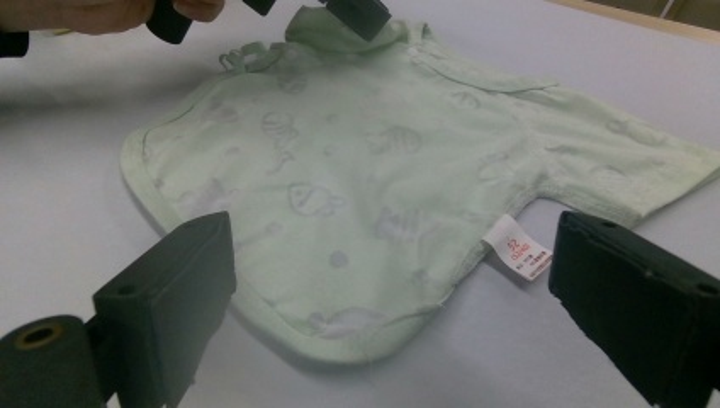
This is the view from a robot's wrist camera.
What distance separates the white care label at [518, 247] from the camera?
Estimated at 16.1 cm.
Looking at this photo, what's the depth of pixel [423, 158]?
20.1 cm, roughly.
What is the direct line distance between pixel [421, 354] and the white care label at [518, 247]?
Around 6.5 cm, point to point.
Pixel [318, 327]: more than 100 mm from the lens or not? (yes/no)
Yes.
